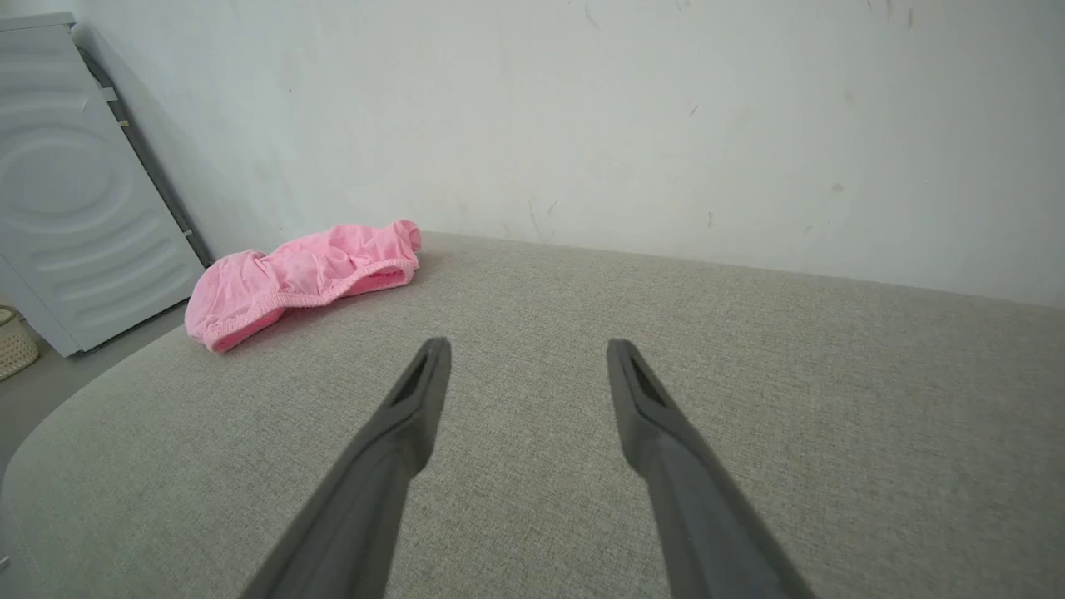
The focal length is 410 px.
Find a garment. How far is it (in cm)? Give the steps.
Position in the image: (290, 278)
Edges: (185, 319), (419, 232)
Size in pixels = √((419 - 185)² + (319 - 232)²) = 250 px
Real size ≈ 25.3 cm
Distance from the camera = focal length · real size / size in pixels = 410 · 25.3 / 250 = 41.5 cm
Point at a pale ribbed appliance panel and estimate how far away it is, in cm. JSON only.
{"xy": [74, 192], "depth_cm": 120.0}
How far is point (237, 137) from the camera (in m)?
1.004
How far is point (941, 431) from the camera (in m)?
0.197
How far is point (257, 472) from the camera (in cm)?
24.7
